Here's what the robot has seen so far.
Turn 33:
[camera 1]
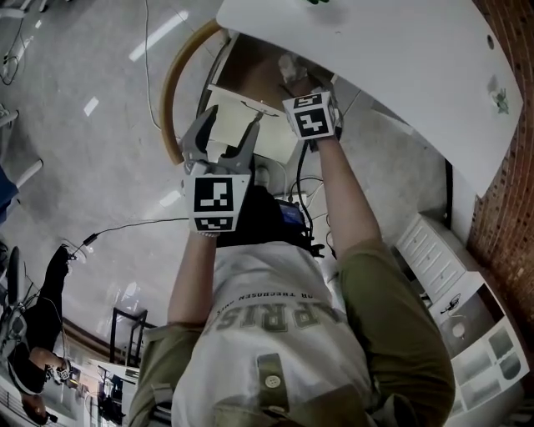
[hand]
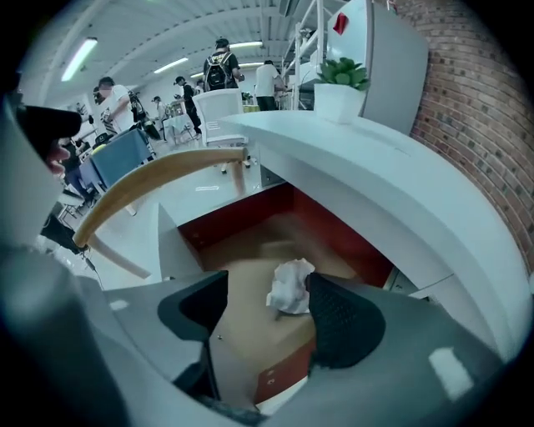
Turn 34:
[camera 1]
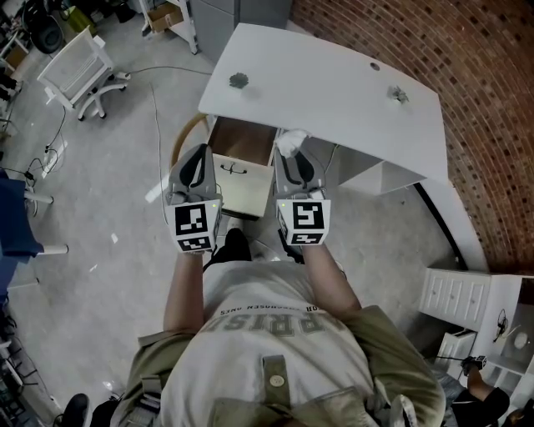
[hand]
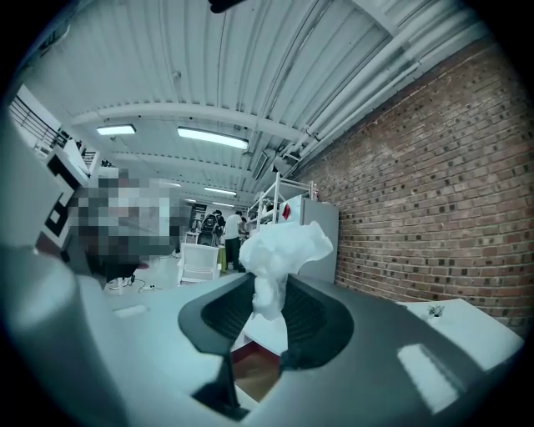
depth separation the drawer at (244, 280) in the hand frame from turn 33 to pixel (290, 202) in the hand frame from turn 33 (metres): 0.112
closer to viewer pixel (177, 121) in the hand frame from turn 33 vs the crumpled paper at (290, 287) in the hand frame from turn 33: crumpled paper at (290, 287) in the hand frame from turn 33
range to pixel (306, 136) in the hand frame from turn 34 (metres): 1.483
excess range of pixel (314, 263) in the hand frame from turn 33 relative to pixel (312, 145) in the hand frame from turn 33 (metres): 0.183
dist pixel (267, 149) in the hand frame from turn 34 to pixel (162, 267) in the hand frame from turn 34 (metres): 3.345
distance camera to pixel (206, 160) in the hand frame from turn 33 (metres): 0.224
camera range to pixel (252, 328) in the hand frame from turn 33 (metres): 0.178
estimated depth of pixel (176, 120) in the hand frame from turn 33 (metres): 2.081
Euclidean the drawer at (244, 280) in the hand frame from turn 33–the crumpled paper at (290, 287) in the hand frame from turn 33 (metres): 0.099
